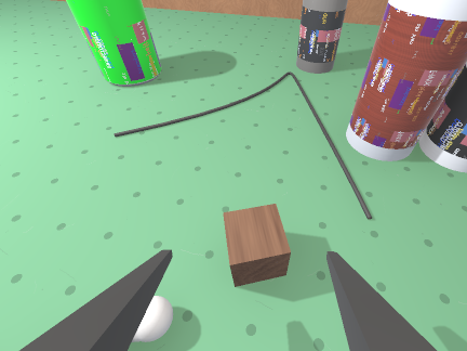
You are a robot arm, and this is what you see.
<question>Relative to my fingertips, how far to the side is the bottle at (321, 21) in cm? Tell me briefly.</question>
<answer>For the bottle at (321, 21): 7.0 cm to the right.</answer>
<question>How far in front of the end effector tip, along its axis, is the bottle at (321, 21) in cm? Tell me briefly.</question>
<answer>That'd be 26.4 cm.</answer>
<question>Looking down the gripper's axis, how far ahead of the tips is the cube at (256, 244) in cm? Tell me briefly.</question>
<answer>2.5 cm.</answer>
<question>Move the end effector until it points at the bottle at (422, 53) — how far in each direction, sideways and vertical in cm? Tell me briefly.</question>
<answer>Needs 10.9 cm to the right and 8.9 cm up to point at the bottle at (422, 53).</answer>
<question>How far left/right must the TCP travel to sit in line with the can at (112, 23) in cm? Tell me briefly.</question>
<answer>That's 16.3 cm to the left.</answer>
